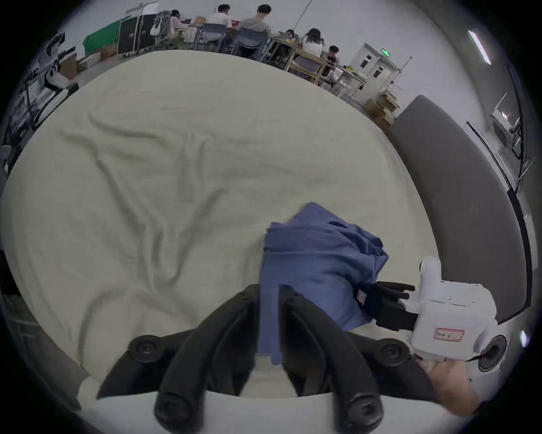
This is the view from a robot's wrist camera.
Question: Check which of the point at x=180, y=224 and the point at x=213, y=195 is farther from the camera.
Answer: The point at x=213, y=195.

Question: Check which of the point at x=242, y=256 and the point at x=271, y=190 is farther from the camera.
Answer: The point at x=271, y=190.

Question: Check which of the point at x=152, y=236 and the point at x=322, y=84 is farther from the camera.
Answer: The point at x=322, y=84.

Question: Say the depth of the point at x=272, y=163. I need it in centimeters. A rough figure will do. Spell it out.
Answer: Twenty-eight centimetres.

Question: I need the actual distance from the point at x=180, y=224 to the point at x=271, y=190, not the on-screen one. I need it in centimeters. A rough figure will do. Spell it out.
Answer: Fourteen centimetres.

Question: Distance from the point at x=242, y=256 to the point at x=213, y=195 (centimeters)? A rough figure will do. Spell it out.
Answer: Nine centimetres.

